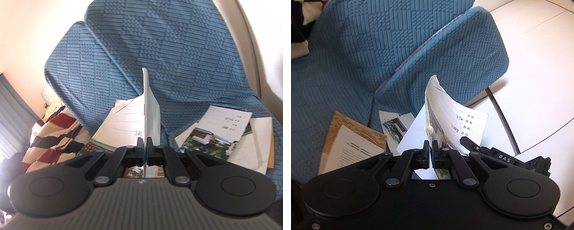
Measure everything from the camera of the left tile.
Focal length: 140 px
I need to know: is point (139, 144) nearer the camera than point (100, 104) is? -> Yes
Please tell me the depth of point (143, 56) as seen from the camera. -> 0.364 metres
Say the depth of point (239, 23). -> 0.269 metres
